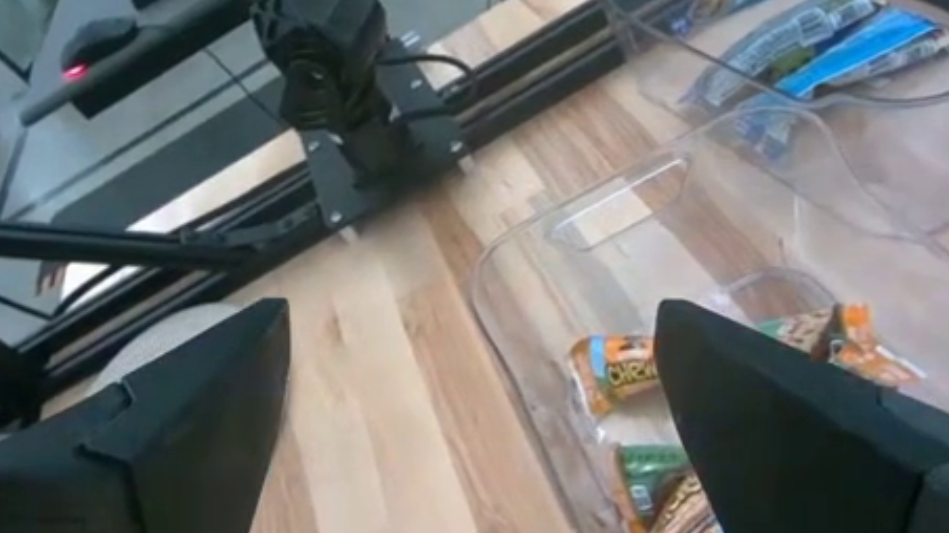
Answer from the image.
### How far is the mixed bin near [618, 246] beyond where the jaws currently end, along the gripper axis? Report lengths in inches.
11.4 inches

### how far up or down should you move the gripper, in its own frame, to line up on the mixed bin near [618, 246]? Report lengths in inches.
Down 4.5 inches

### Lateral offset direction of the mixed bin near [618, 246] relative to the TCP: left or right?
Right

